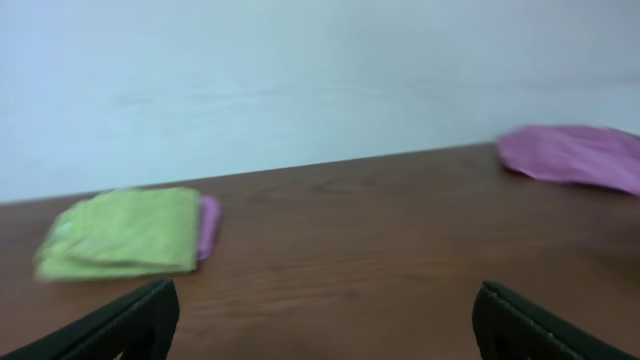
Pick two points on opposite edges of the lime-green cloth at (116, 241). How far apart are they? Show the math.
Physical span ≈ 10.6 cm
Edges: (114, 191), (119, 276)
Span in pixels = √((119 - 114)² + (276 - 191)²) = 85 px
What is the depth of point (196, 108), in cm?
59.4
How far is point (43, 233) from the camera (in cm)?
45.7
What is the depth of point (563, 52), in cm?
78.8
